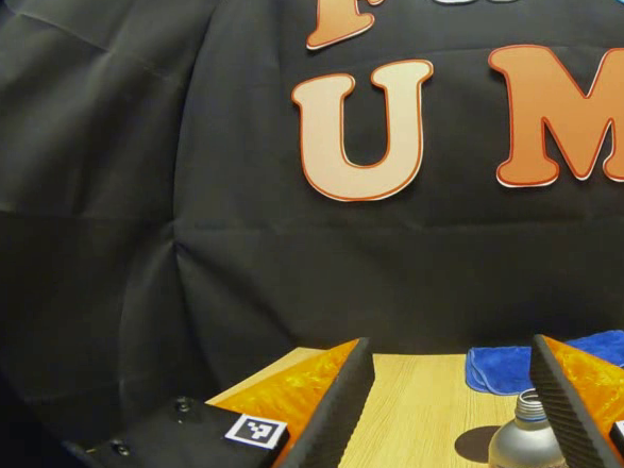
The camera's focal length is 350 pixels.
### I'm wondering how far the dark round coaster at 477,444 is from the spot at pixel 352,49. (in cm) A rough figure will do.
about 79 cm

### From this vantage point, how far off is the dark round coaster at 477,444 (cm)? A rough figure will do.
about 32 cm

### Please determine how far apart the spot at pixel 540,57 and the spot at pixel 429,390 are. (in cm) A rough figure will do.
about 70 cm

### If I'm looking through this camera, how far away is the spot at pixel 457,6 (cm)? A rough figure will do.
about 48 cm

